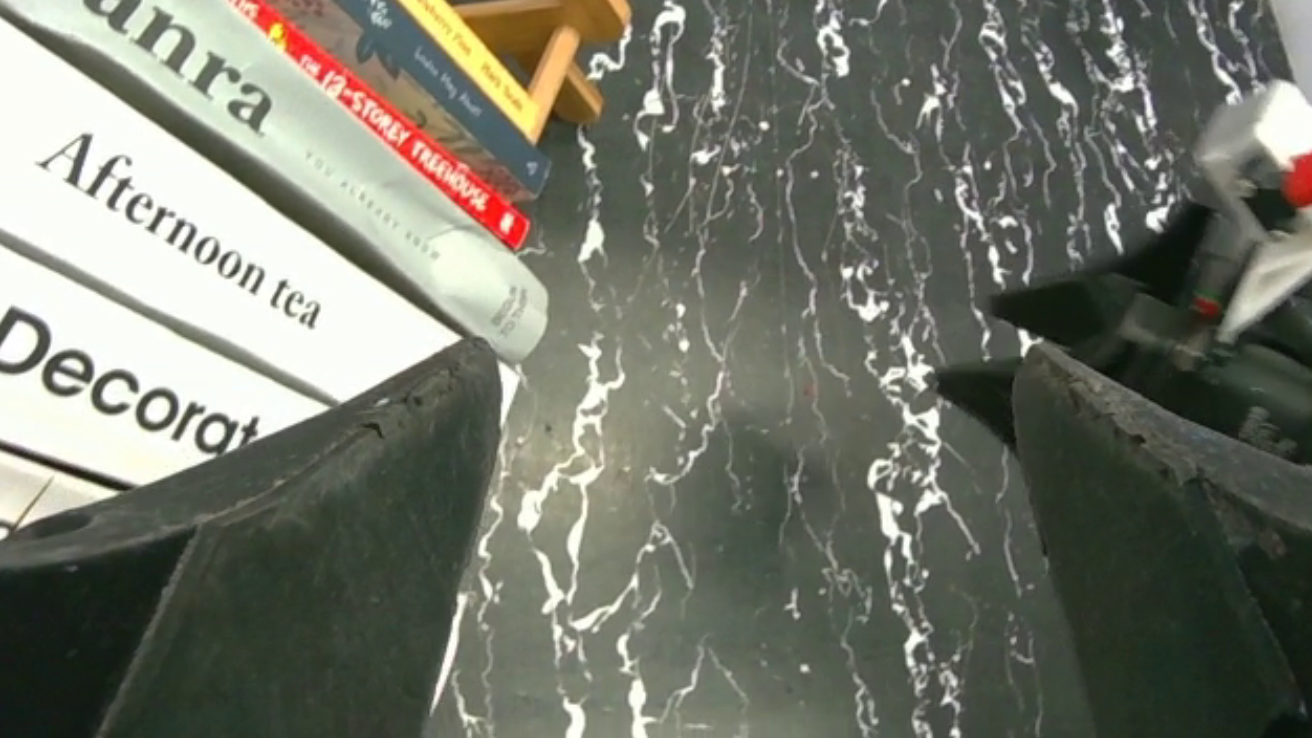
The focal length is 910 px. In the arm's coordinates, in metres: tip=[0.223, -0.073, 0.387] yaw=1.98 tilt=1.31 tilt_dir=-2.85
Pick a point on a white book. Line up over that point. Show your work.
White book: at (30, 154)
Spot straight below the gripper: (466, 549)
Error right in the image: about -0.141 m
Error up in the image: about 0.062 m
Image right, in the arm's axes = (cos(yaw), sin(yaw)) = (cos(1.98), sin(1.98)) = (-0.398, 0.917)
Image up, in the arm's axes = (-sin(yaw), cos(yaw)) = (-0.917, -0.398)
Move = error right * image right + error up * image up = -0.141 * (-0.398, 0.917) + 0.062 * (-0.917, -0.398) = (-0.001, -0.154) m
New position = tip + move = (0.223, -0.073) + (-0.001, -0.154) = (0.222, -0.227) m
Distance to move = sqrt((-0.001)^2 + (-0.154)^2) = 0.154 m
Lined up before moving (within 0.02 m)? 0.154 >= 0.02, so no
